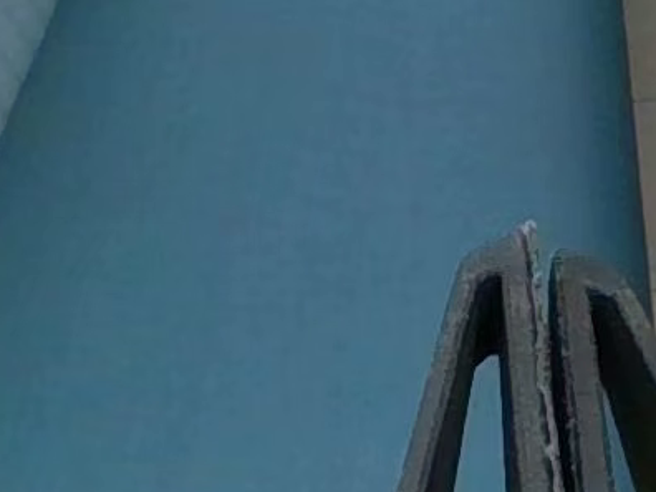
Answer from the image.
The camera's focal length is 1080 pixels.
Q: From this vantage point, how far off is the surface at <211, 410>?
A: 69.5 centimetres, roughly.
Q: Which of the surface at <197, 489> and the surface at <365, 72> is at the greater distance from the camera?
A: I'd go with the surface at <365, 72>.
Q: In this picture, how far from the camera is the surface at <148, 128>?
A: The camera is 90.7 centimetres from the surface at <148, 128>.
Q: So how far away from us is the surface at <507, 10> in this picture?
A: I'd say 88.3 centimetres.
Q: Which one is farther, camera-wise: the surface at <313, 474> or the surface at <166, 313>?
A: The farther one is the surface at <166, 313>.
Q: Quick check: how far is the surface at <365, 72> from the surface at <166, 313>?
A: I get 26.2 centimetres.
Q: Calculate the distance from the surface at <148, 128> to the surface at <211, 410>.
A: Roughly 30.0 centimetres.
